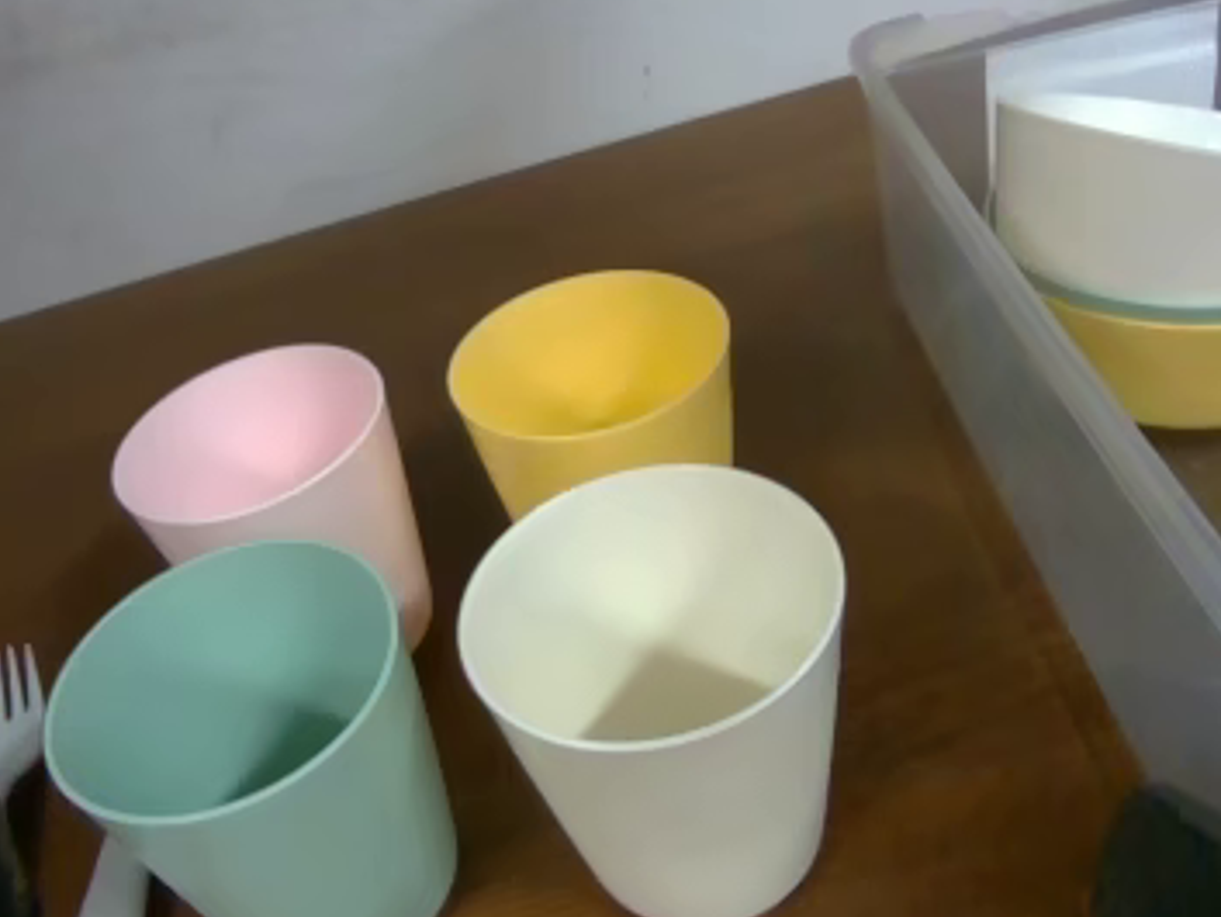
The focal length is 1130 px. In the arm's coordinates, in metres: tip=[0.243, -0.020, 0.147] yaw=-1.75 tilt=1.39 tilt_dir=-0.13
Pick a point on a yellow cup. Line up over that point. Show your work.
Yellow cup: at (589, 368)
Going straight down, the gripper lands: below the picture
Offset right in the picture ≈ -0.018 m
Offset up in the picture ≈ 0.228 m
Picture right, in the arm's axes = (cos(yaw), sin(yaw)) = (cos(-1.75), sin(-1.75)) = (-0.178, -0.984)
Picture up, in the arm's axes = (-sin(yaw), cos(yaw)) = (0.984, -0.178)
Move = offset right × picture right + offset up × picture up = -0.018 × (-0.178, -0.984) + 0.228 × (0.984, -0.178) = (0.228, -0.023) m
New position = tip + move = (0.243, -0.020) + (0.228, -0.023) = (0.471, -0.043) m
Distance to move = √(0.228² + (-0.023)²) = 0.229 m
Lined up before moving (within 0.02 m)? 0.229 ≥ 0.02, so no
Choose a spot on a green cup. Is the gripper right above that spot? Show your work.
Green cup: at (243, 756)
Going straight down, the gripper lands: below the picture
Offset right in the picture ≈ -0.116 m
Offset up in the picture ≈ 0.128 m
Picture right, in the arm's axes = (cos(yaw), sin(yaw)) = (cos(-1.75), sin(-1.75)) = (-0.178, -0.984)
Picture up, in the arm's axes = (-sin(yaw), cos(yaw)) = (0.984, -0.178)
Move = offset right × picture right + offset up × picture up = -0.116 × (-0.178, -0.984) + 0.128 × (0.984, -0.178) = (0.147, 0.091) m
New position = tip + move = (0.243, -0.020) + (0.147, 0.091) = (0.390, 0.071) m
Distance to move = √(0.147² + 0.091²) = 0.173 m
Lined up (within 0.02 m)? 0.173 ≥ 0.02, so no
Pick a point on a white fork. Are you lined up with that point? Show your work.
White fork: at (5, 676)
Going straight down, the gripper lands: below the picture
Offset right in the picture ≈ -0.231 m
Offset up in the picture ≈ 0.197 m
Picture right, in the arm's axes = (cos(yaw), sin(yaw)) = (cos(-1.75), sin(-1.75)) = (-0.178, -0.984)
Picture up, in the arm's axes = (-sin(yaw), cos(yaw)) = (0.984, -0.178)
Move = offset right × picture right + offset up × picture up = -0.231 × (-0.178, -0.984) + 0.197 × (0.984, -0.178) = (0.235, 0.192) m
New position = tip + move = (0.243, -0.020) + (0.235, 0.192) = (0.478, 0.172) m
Distance to move = √(0.235² + 0.192²) = 0.303 m
Lined up (within 0.02 m)? 0.303 ≥ 0.02, so no
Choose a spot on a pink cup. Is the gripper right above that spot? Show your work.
Pink cup: at (261, 461)
Going straight down, the gripper lands: below the picture
Offset right in the picture ≈ -0.120 m
Offset up in the picture ≈ 0.214 m
Picture right, in the arm's axes = (cos(yaw), sin(yaw)) = (cos(-1.75), sin(-1.75)) = (-0.178, -0.984)
Picture up, in the arm's axes = (-sin(yaw), cos(yaw)) = (0.984, -0.178)
Move = offset right × picture right + offset up × picture up = -0.120 × (-0.178, -0.984) + 0.214 × (0.984, -0.178) = (0.232, 0.080) m
New position = tip + move = (0.243, -0.020) + (0.232, 0.080) = (0.475, 0.060) m
Distance to move = √(0.232² + 0.080²) = 0.245 m
Lined up (within 0.02 m)? 0.245 ≥ 0.02, so no
